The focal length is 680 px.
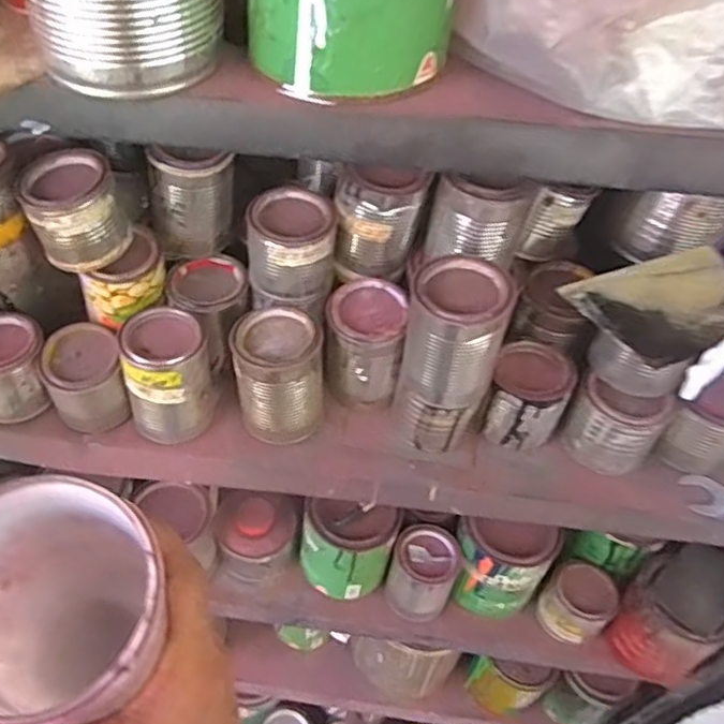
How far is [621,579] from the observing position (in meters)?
0.813

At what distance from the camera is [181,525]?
0.760 metres

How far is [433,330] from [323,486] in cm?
17.6

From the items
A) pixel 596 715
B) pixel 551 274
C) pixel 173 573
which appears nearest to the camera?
pixel 173 573

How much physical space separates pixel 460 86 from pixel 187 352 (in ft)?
0.970

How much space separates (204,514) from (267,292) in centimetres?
31.3

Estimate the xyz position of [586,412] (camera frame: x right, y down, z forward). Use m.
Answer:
(0.185, 0.045, 0.599)

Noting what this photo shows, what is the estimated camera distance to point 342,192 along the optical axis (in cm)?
56.5

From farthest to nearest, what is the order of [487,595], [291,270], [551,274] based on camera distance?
[487,595] > [551,274] > [291,270]

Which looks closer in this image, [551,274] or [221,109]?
[221,109]

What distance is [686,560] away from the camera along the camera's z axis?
78.3 cm

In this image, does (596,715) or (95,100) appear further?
(596,715)

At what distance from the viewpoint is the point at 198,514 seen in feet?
2.513

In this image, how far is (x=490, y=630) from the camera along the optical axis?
0.843 metres

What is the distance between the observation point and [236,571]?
85.7 cm

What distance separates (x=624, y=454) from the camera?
609 mm

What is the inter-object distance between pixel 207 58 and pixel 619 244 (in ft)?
1.509

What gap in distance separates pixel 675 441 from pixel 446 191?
297 mm

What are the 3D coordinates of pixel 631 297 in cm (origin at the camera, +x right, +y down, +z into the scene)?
(20.8, -4.9, 56.6)

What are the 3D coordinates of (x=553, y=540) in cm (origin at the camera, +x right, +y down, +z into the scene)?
(20.5, 19.8, 76.8)

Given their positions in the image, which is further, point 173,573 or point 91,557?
point 91,557

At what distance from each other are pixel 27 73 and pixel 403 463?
411mm

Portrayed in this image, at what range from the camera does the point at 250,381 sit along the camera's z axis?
572 mm
